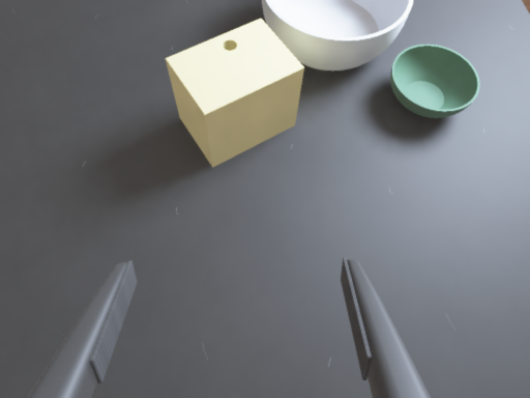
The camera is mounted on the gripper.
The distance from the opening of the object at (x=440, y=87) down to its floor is 3 cm.
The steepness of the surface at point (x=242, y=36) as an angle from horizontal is 0°.
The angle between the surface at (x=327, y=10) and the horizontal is 0°.
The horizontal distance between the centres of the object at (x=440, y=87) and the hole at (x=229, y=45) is 19 cm.
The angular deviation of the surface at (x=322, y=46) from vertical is 2°.
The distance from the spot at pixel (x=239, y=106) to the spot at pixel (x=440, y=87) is 22 cm.
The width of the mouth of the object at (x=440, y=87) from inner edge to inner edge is 8 cm.
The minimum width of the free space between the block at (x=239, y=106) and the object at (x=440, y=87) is 9 cm.
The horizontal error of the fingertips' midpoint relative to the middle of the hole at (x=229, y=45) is 21 cm.
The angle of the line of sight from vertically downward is 26°.
